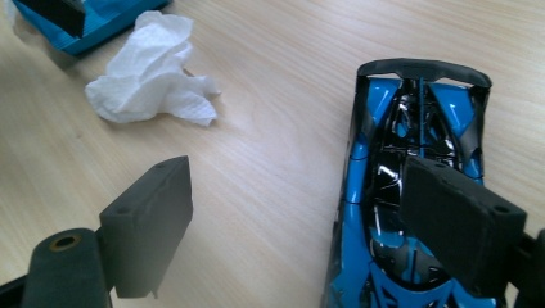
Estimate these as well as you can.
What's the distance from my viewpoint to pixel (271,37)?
roughly 23.2 centimeters

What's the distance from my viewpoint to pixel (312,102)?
roughly 19.4 centimeters

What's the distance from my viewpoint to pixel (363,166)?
roughly 13.9 centimeters

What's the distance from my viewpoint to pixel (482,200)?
roughly 6.6 centimeters

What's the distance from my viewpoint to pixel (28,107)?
roughly 22.9 centimeters

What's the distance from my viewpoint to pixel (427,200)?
roughly 8.2 centimeters

